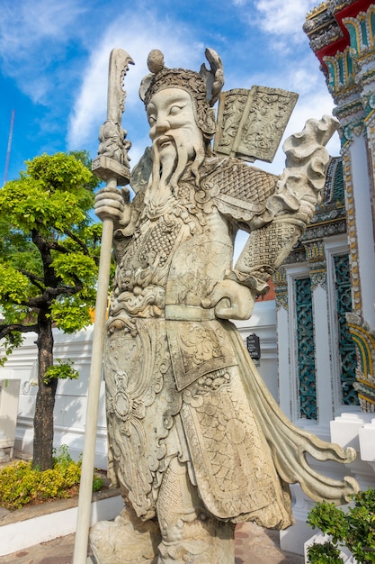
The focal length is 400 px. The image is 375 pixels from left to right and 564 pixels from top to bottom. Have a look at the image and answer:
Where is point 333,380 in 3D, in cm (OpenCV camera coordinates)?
(177, 120, 489)

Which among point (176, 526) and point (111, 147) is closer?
point (176, 526)

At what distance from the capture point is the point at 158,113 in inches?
103

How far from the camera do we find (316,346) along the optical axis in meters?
5.09

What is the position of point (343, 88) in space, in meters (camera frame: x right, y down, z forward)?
(1.89, -2.34, 4.89)

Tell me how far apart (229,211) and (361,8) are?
3919 mm

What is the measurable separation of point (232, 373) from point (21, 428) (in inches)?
318

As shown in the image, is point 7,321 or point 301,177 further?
point 7,321

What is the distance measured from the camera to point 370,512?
2201mm

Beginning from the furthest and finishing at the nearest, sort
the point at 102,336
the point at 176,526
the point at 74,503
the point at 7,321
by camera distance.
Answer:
the point at 7,321 → the point at 74,503 → the point at 102,336 → the point at 176,526

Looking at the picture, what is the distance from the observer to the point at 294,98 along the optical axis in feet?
8.46

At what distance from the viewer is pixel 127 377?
2281 mm

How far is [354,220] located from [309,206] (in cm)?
262

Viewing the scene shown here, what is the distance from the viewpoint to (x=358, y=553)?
2.09 metres

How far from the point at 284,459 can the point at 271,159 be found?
180cm

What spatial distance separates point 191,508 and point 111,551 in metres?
0.61

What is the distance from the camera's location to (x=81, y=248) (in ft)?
19.4

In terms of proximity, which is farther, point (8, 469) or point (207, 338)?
point (8, 469)

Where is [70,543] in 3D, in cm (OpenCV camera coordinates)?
(-123, 275, 425)

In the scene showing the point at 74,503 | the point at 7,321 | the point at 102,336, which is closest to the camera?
the point at 102,336

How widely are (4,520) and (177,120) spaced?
4224 mm

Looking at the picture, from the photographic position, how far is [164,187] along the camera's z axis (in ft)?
8.45

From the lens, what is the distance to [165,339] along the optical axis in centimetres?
223
